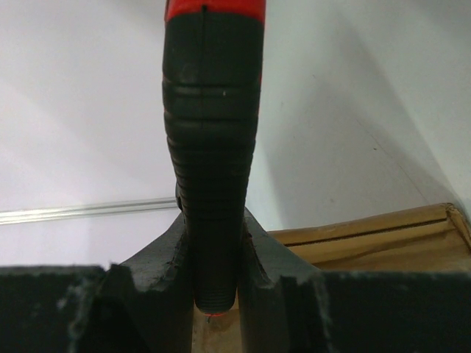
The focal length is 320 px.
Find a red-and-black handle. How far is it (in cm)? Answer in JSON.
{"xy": [214, 27], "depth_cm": 6.1}
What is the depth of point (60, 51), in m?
0.584
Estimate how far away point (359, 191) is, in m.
0.346
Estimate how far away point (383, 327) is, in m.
0.031
